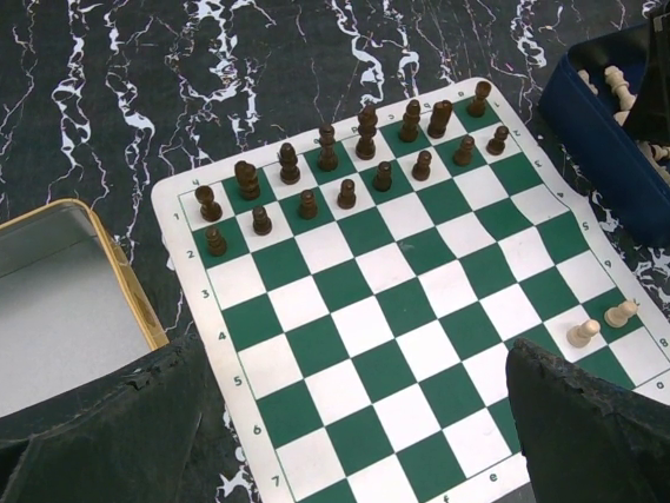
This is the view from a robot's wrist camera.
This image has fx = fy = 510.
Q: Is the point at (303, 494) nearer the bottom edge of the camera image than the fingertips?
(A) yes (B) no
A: A
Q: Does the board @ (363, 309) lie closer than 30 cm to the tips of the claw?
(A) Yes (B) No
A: A
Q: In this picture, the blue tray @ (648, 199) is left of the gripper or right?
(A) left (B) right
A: B
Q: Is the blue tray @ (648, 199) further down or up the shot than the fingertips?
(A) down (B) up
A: B
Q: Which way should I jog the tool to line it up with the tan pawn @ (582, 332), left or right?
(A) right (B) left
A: A
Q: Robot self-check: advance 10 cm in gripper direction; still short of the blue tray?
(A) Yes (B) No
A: A
